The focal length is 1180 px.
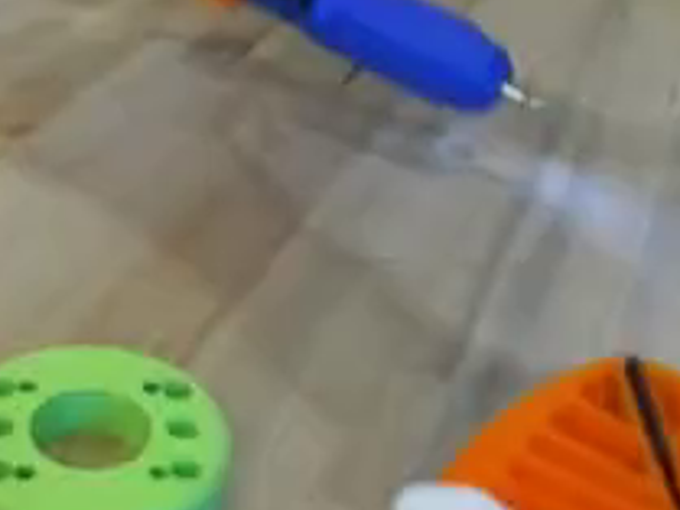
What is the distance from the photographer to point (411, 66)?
0.588 m

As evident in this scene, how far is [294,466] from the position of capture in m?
0.402

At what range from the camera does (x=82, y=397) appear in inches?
15.34

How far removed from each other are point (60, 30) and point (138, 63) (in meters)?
0.053

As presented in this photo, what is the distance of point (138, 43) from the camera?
26.07 inches

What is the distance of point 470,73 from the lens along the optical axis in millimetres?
582

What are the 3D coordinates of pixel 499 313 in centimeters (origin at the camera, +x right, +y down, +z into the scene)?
(6.8, 2.5, 50.2)

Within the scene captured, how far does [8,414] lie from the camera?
1.222 feet

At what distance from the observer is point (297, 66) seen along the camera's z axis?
0.674 metres

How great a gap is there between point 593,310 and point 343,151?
0.512 ft

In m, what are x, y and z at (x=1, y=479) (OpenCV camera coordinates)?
(-0.102, 0.068, 0.354)

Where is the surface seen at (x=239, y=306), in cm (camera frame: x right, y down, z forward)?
(-4.0, 2.1, 47.5)

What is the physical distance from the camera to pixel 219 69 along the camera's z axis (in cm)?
65.3

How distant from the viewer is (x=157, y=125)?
588 millimetres

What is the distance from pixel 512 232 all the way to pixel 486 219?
1.4 cm
